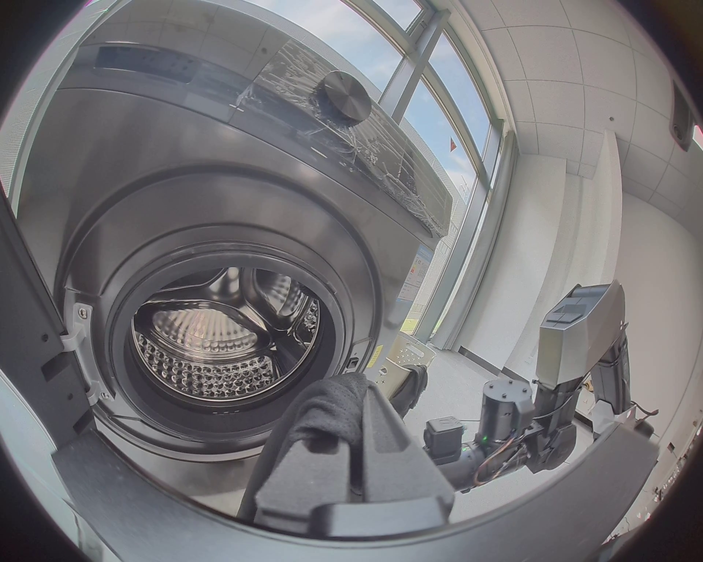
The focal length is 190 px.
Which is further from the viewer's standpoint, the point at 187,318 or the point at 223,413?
the point at 187,318

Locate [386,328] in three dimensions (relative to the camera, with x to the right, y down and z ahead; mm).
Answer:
(69, 92, 360)

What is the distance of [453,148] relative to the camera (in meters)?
1.314

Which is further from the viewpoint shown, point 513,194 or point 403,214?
point 513,194

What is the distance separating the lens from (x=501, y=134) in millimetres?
1506

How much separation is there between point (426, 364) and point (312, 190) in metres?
0.930

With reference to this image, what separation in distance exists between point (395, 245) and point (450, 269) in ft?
6.153

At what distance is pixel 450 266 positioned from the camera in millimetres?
1882

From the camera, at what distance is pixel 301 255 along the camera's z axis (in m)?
0.210

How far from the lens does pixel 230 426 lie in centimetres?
24.3

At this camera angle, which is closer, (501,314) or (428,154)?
(428,154)

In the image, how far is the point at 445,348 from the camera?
204.6cm

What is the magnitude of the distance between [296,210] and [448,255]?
6.632ft

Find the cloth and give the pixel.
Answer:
[326,413]

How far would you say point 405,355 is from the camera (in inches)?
39.07

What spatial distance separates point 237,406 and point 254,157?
404mm

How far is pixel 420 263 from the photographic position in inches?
13.87

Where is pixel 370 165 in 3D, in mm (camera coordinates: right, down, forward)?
(22, -134, 199)
